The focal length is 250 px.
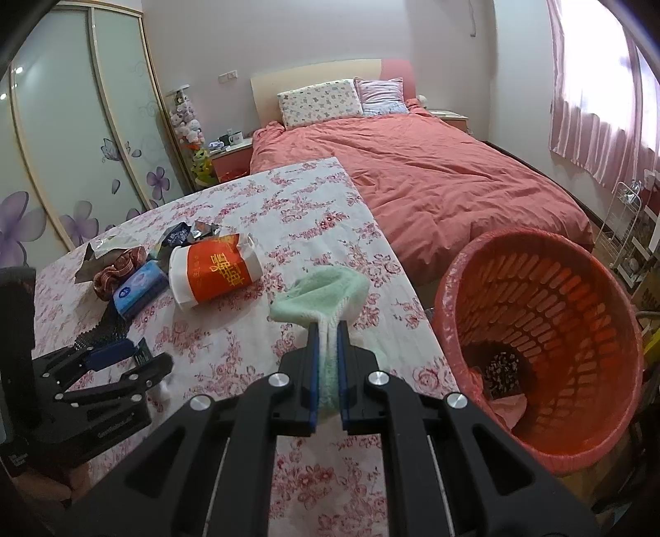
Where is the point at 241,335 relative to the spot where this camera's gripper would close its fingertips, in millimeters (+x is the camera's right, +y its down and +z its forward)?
(-72, 17, 65)

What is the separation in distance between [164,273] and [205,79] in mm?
2391

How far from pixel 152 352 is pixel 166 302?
2.46 inches

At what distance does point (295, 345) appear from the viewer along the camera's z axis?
0.181 metres

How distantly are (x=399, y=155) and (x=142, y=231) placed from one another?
3.729ft

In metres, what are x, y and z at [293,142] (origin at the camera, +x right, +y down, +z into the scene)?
(-0.235, -0.851, 1.534)

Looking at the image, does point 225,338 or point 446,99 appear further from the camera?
point 446,99

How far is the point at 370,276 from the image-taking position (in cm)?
22.1

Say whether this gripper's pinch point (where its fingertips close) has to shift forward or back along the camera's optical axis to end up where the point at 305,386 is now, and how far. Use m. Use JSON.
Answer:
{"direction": "back", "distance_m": 0.055}

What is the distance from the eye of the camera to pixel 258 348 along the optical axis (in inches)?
7.24

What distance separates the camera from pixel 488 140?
2.371 m

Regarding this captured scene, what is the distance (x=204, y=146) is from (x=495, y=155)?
2334mm

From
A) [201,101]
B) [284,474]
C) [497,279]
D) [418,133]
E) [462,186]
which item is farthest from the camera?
[201,101]

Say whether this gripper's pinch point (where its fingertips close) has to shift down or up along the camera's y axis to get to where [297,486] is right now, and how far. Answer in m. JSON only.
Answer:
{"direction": "down", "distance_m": 0.090}

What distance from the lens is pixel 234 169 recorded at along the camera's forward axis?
6.374 ft

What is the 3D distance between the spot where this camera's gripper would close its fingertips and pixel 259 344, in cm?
8.1

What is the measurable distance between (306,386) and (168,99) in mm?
2628

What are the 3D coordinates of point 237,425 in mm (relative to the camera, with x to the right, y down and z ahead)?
(-23, 40, 53)

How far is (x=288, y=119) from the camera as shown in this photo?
1.797m

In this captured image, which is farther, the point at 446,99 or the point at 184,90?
the point at 446,99

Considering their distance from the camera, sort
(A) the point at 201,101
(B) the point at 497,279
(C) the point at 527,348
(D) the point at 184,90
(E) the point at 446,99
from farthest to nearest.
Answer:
(E) the point at 446,99 > (A) the point at 201,101 > (D) the point at 184,90 > (C) the point at 527,348 > (B) the point at 497,279

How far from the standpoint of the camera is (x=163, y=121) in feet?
5.582

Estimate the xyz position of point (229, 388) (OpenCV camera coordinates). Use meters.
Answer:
(-0.071, 0.086, 0.160)

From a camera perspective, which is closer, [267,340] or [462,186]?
[267,340]

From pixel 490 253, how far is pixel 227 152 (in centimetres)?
211.8

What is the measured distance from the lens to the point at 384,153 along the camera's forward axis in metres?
1.169

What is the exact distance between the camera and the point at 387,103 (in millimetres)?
1824
